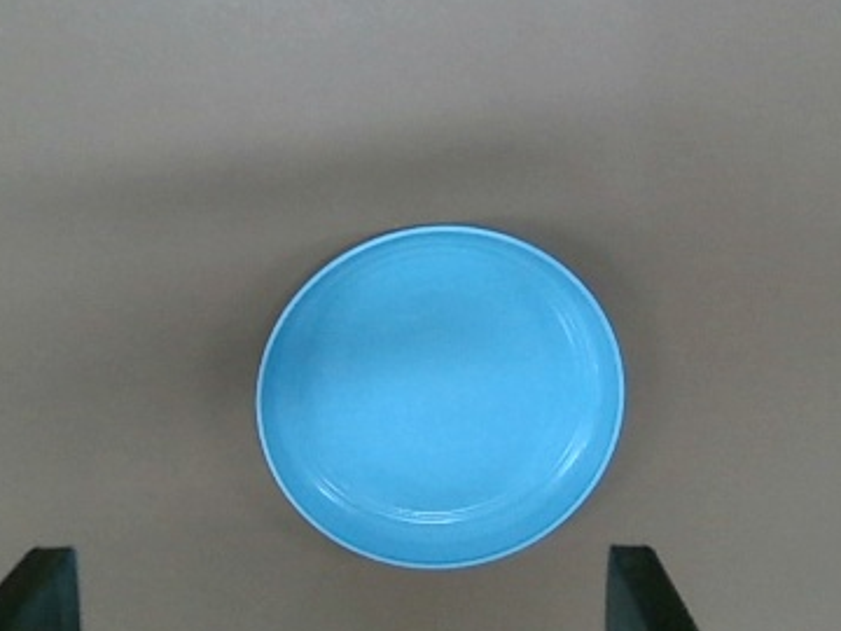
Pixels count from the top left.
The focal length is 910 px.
The blue plate at (445, 368) is roughly 0.198 m across.
The blue plate at (445, 368) is at a depth of 0.505 m.
